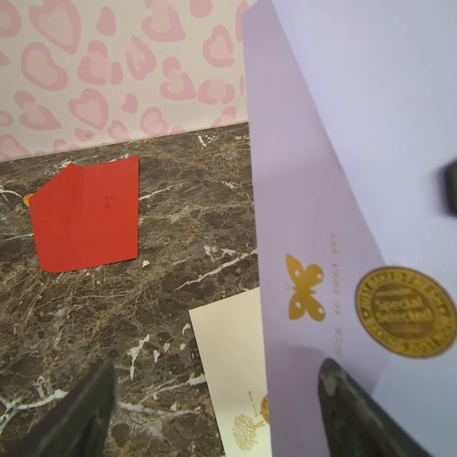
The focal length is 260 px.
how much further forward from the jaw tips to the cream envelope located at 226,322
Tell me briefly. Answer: Roughly 149 mm.
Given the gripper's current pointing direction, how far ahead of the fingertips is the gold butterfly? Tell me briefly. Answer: Approximately 12 mm.
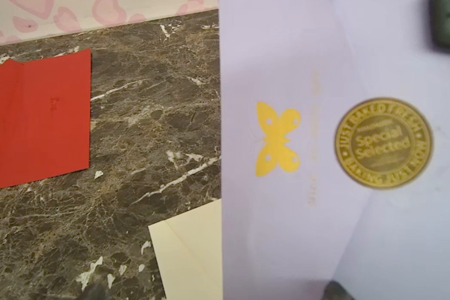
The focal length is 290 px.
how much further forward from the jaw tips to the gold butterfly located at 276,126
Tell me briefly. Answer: Roughly 17 mm.
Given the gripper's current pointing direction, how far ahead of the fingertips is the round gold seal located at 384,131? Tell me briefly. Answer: Approximately 8 mm.
